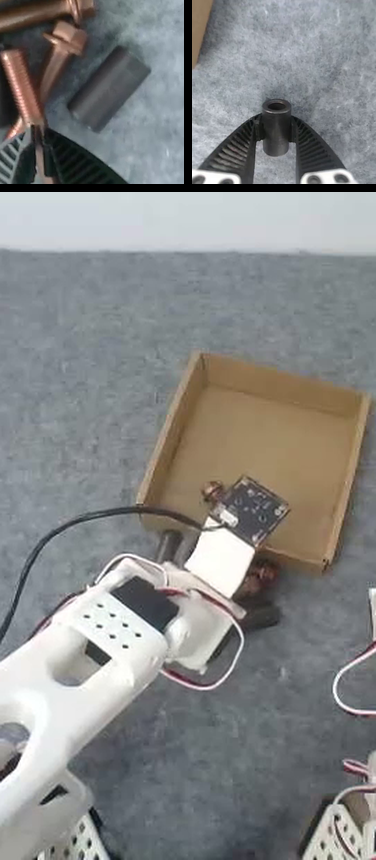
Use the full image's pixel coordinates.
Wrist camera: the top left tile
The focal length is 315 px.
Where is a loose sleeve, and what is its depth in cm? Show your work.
Pixel: (110, 89)
Opposite edges: (79, 122), (135, 56)
Size in the image = √((135 − 79)² + (122 − 56)²) = 87 px
True size ≈ 3.8 cm
Depth = focal length × true size ÷ size in the image = 315 × 3.8 ÷ 87 = 13.8 cm
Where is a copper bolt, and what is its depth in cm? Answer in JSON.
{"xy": [21, 82], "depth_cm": 13.3}
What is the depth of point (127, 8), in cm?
14.3
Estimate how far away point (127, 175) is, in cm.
15.0
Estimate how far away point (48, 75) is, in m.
0.141
